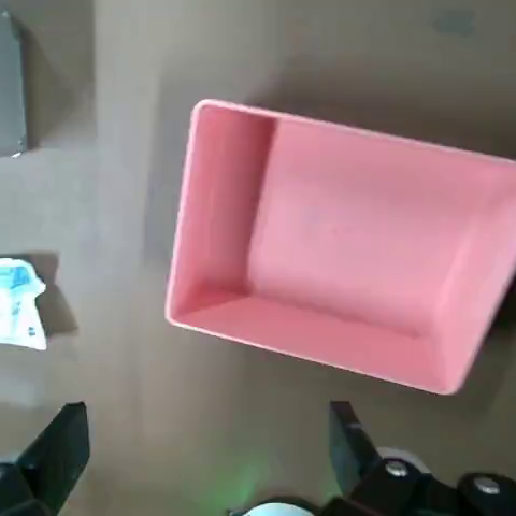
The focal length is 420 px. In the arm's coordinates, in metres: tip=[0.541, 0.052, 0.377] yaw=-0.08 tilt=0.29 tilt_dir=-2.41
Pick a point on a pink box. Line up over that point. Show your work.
Pink box: pixel (356, 249)
Where the gripper would land: (289, 209)
Offset right in the picture ≈ 0.081 m
Offset up in the picture ≈ -0.048 m
Picture right, in the arm's axes = (cos(yaw), sin(yaw)) = (cos(-0.08), sin(-0.08)) = (0.997, -0.080)
Picture up, in the arm's axes = (-sin(yaw), cos(yaw)) = (0.080, 0.997)
Move = offset right × picture right + offset up × picture up = 0.081 × (0.997, -0.080) + (-0.048) × (0.080, 0.997) = (0.077, -0.054) m
New position = tip + move = (0.541, 0.052) + (0.077, -0.054) = (0.618, -0.002) m
Length of the move = √(0.077² + (-0.054)²) = 0.094 m
Lined up to begin with (within 0.02 m)? 0.094 ≥ 0.02, so no
